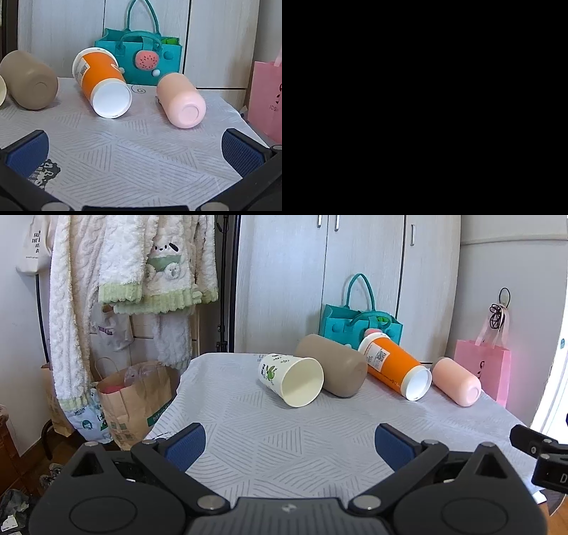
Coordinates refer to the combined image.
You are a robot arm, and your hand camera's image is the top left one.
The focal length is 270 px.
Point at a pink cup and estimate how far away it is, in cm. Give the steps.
Pixel: (181, 100)
Opposite edges: (164, 112), (196, 88)
Size in pixels = √((196 − 164)² + (112 − 88)²) = 40 px
Real size ≈ 5.7 cm
Distance from the camera = focal length × real size ÷ size in pixels = 270 × 5.7 ÷ 40 = 38.5 cm
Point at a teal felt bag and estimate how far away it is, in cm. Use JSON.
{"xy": [138, 59], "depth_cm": 87.9}
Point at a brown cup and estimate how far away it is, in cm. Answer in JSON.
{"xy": [29, 79], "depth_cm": 36.8}
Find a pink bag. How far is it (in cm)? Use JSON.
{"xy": [280, 101], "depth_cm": 84.4}
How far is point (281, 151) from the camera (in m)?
0.08
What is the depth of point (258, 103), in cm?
97.6
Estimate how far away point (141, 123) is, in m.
0.39
